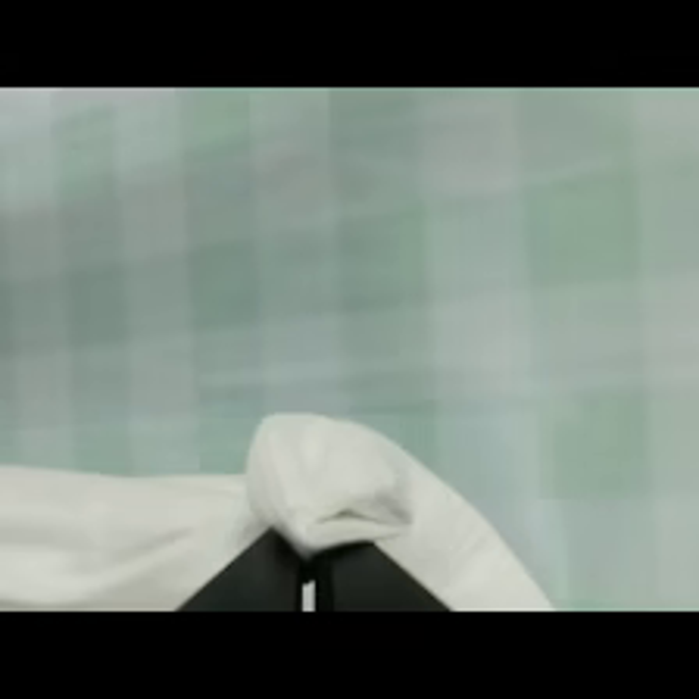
I need to know which of pixel column 104, row 151 and pixel column 575, row 407 is farther from the camera. pixel column 104, row 151
Pixel column 575, row 407 and pixel column 694, row 372: distance? 42 mm
Estimate the camera's range to pixel column 694, row 372. 258 mm
Estimate the distance between the camera and pixel column 466, row 322. 293 mm
What's the depth of pixel column 516, row 382 in this frame? 286 mm
Need depth of pixel column 469, row 419 from the camera. 295 mm
What's the camera depth reading for pixel column 444, row 438? 300 mm
